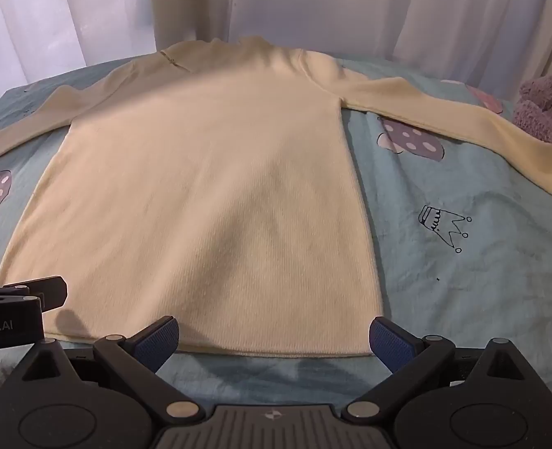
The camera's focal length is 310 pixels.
lens-to-point at column 298, row 108 distance ... 0.36 metres
the point at column 168, row 83 distance to camera ... 0.41 metres
Euclidean distance the point at column 224, row 226 to the point at column 286, row 20 ... 0.51 metres
the point at column 20, row 203 to the point at column 224, row 226 depth separation ... 0.06 metres
